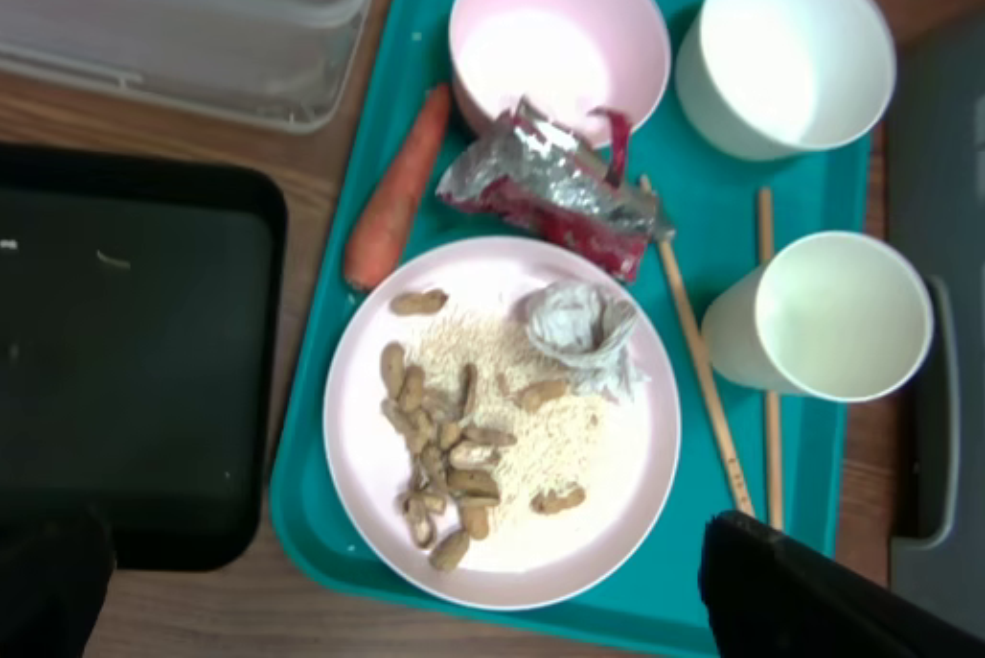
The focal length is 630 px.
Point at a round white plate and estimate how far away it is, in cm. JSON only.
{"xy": [503, 267], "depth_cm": 33.6}
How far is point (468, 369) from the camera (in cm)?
32.2
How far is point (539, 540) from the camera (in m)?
0.321
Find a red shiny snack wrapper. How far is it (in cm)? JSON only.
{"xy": [531, 177], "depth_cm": 29.7}
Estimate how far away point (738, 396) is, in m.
0.355
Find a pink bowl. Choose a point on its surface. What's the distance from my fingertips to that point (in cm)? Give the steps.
Where the fingertips would meet: pixel (401, 534), depth ≈ 9.5 cm
Pink bowl: pixel (556, 27), depth ≈ 35.6 cm
Ahead = object depth − fingertip depth = 35.6 − 9.5 = 26.1 cm
Right of the fingertips ≈ 8.7 cm
Down from the fingertips ≈ -19.8 cm
Straight-line distance = √(ahead² + right² + down²) = √(26.1² + 8.7² + (-19.8)²) = 33.9 cm
